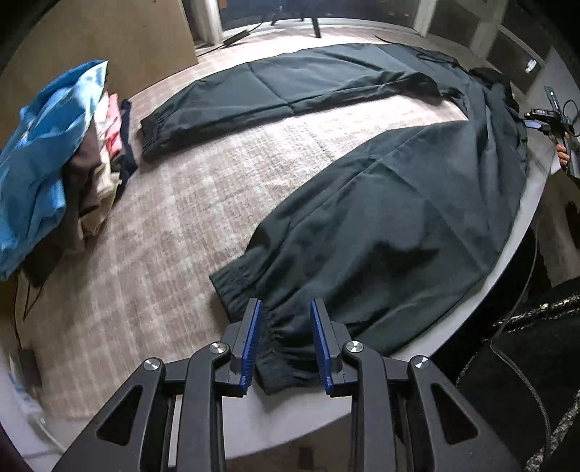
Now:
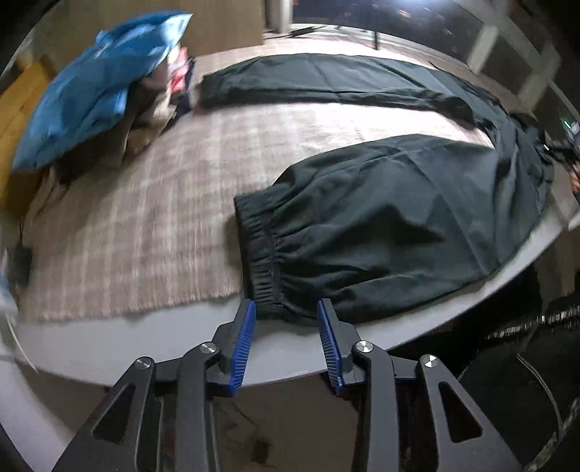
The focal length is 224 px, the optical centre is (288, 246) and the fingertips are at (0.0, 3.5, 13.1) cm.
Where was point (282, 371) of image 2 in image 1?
[306, 426]
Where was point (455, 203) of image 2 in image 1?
[444, 202]
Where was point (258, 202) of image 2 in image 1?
[236, 278]
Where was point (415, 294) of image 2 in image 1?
[419, 321]
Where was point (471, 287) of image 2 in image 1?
[473, 289]
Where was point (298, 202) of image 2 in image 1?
[279, 267]
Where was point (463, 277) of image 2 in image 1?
[464, 284]
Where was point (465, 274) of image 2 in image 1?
[466, 280]
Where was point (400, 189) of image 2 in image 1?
[384, 209]
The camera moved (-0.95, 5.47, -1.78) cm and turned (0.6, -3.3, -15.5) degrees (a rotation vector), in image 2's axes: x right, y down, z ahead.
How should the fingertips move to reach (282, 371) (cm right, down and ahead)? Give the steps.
In image 1: (306, 426)
Lens distortion: too large to triangulate
Depth by eye ≈ 16.6 cm
Right of the camera ≈ -0.5 cm
Down from the camera ≈ 10.4 cm
From the fingertips = (right, down, depth) - fingertips = (-0.5, 10.4, 16.6) - (0.0, 3.5, 13.1) = (-0.5, 6.9, 3.5) cm
Between the fingers? no
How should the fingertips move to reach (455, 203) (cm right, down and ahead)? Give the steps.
In image 1: (444, 202)
Lens distortion: too large to triangulate
Depth by eye ≈ 20.0 cm
Right of the camera ≈ 19.1 cm
Down from the camera ≈ -5.0 cm
From the fingertips = (right, down, depth) - fingertips = (19.1, -5.0, 20.0) - (0.0, 3.5, 13.1) = (19.1, -8.5, 6.9) cm
Between the fingers? no
